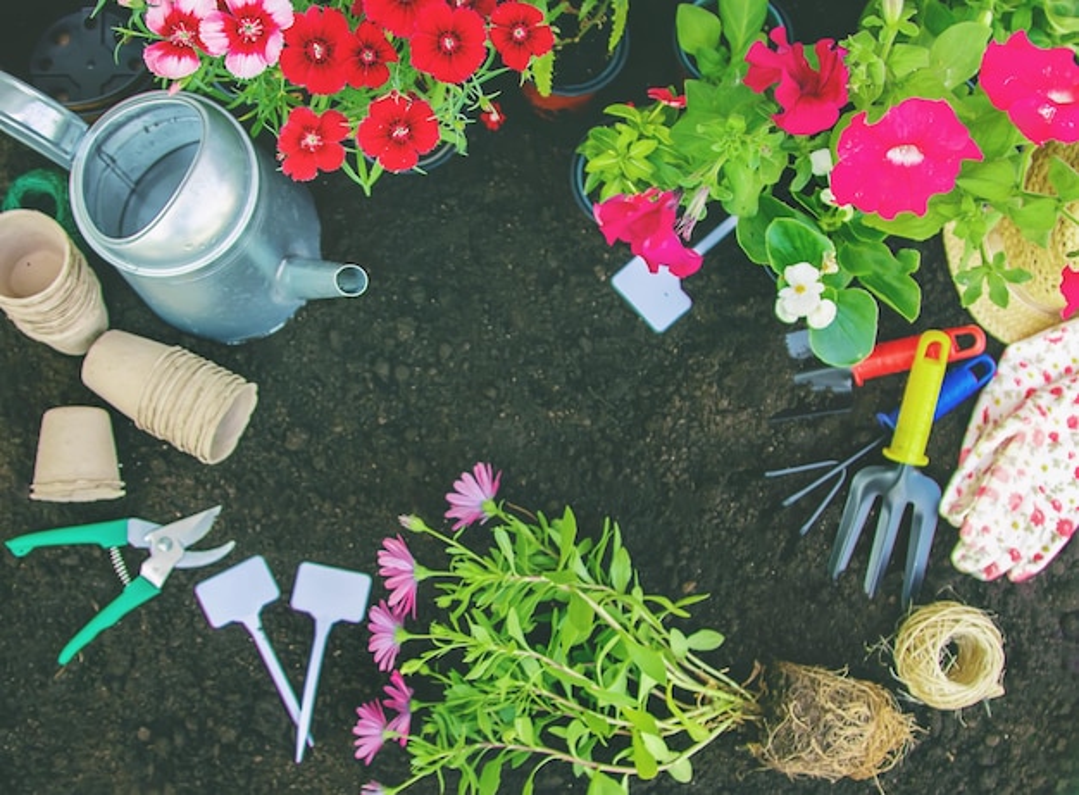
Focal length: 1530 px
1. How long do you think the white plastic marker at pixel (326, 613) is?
0.14 metres
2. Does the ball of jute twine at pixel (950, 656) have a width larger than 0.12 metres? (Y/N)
N
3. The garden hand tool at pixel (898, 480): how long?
0.19 metres
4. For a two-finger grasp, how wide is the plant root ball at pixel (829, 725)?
0.07 metres
